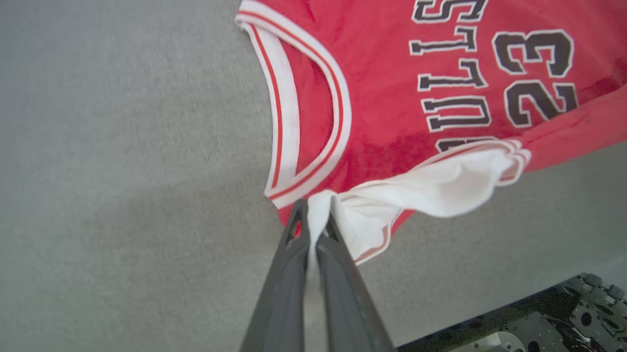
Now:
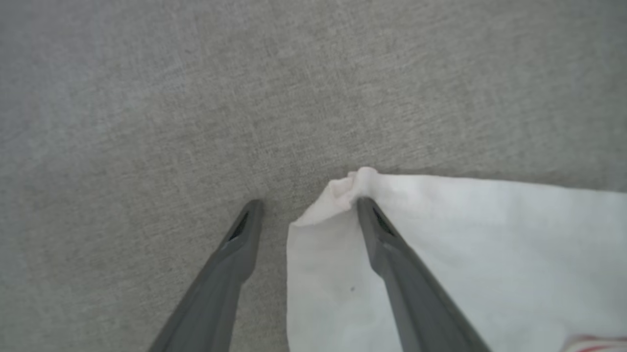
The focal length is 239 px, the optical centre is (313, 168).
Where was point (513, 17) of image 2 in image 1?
out of view
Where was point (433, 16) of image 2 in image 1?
out of view
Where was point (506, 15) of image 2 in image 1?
out of view
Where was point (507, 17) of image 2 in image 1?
out of view
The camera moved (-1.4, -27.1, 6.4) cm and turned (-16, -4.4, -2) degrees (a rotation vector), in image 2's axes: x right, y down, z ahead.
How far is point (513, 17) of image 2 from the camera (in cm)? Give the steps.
In image 1: out of view, so can't triangulate
Depth by eye ≈ 9.4 cm
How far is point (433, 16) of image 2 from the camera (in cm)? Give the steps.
In image 1: out of view, so can't triangulate
Depth by eye ≈ 9.6 cm
